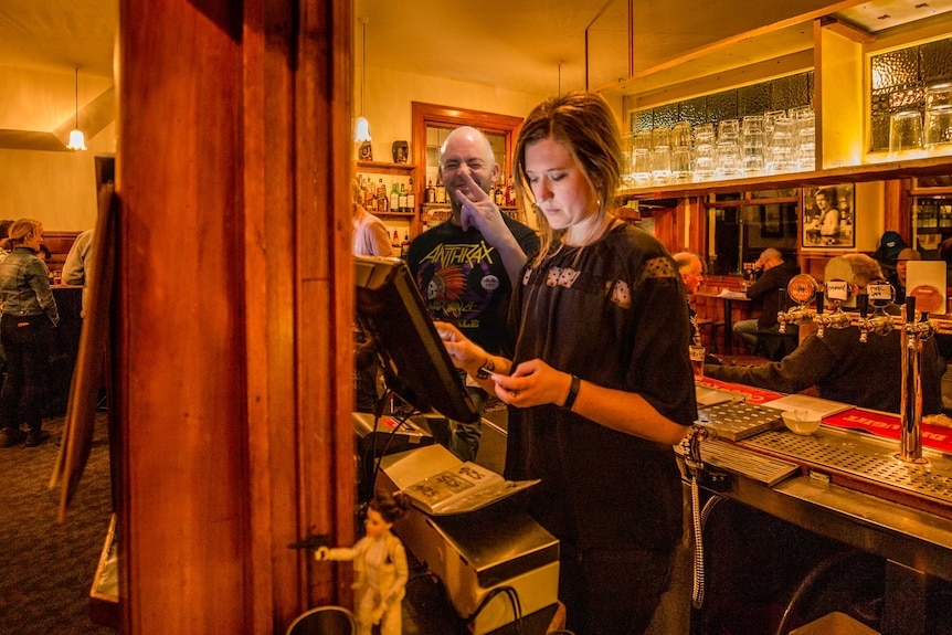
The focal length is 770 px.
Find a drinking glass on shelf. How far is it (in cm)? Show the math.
Position in the image: (752, 145)
Edges: (752, 116), (752, 175)
Size in the image = 175 − 116 = 59 px
True size ≈ 21.1 cm
Distance from the camera = focal length × true size ÷ size in the image = 770 × 21.1 ÷ 59 = 275.4 cm
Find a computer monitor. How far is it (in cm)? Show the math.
Position in the image: (409, 340)
Edges: (362, 256), (455, 420)
Size in the image = √((455 − 362)² + (420 − 256)²) = 189 px
True size ≈ 33.3 cm
Distance from the camera = focal length × true size ÷ size in the image = 770 × 33.3 ÷ 189 = 135.7 cm
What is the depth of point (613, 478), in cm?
156.4
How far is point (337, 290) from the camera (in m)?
1.24
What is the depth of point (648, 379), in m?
1.54
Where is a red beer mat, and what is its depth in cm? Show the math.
Position in the image: (740, 390)
Edges: (695, 380), (781, 397)
Size in the image = √((781 − 695)² + (397 − 380)²) = 88 px
True size ≈ 31.8 cm
Distance from the camera = focal length × true size ÷ size in the image = 770 × 31.8 ÷ 88 = 278.2 cm
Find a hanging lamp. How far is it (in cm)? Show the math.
Position in the image: (361, 119)
Edges: (360, 143), (365, 18)
Size in the image = √((365 − 360)² + (143 − 18)²) = 125 px
True size ≈ 80.5 cm
Distance from the camera = focal length × true size ÷ size in the image = 770 × 80.5 ÷ 125 = 495.9 cm
